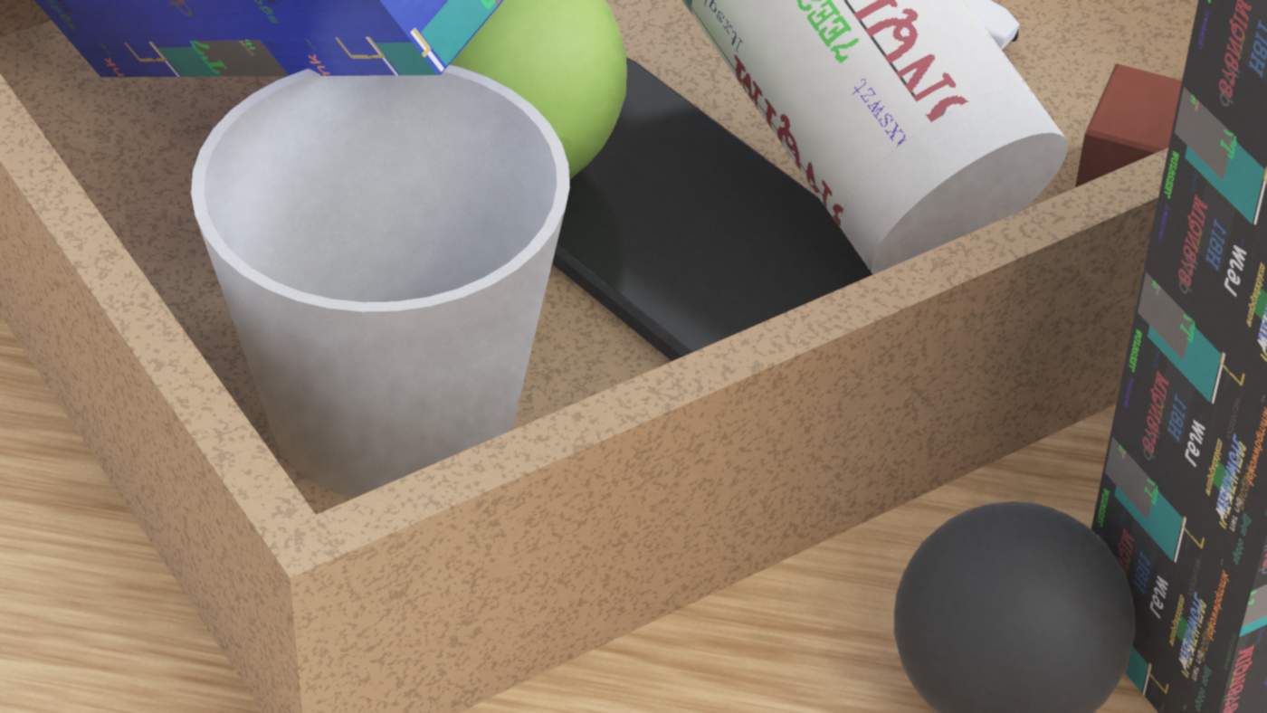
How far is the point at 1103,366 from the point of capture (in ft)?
2.534

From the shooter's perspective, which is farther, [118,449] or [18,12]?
[18,12]

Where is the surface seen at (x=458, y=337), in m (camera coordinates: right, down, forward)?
(-0.042, -0.005, 0.702)

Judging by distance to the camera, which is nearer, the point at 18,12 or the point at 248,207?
the point at 248,207

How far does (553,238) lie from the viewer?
71.0 cm

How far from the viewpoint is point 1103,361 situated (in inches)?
30.34

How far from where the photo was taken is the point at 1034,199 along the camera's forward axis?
2.755 ft

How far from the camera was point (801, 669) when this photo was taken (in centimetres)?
72.3

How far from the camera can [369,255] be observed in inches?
30.72

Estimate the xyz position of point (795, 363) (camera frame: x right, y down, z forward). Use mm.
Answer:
(38, 2, 695)

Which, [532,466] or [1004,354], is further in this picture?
[1004,354]

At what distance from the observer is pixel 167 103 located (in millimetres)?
860

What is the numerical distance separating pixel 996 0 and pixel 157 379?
332mm

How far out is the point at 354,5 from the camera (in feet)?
2.308

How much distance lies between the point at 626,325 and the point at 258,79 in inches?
5.81

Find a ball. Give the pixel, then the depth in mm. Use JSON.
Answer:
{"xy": [1014, 613], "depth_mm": 671}

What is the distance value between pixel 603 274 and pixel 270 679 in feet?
0.547
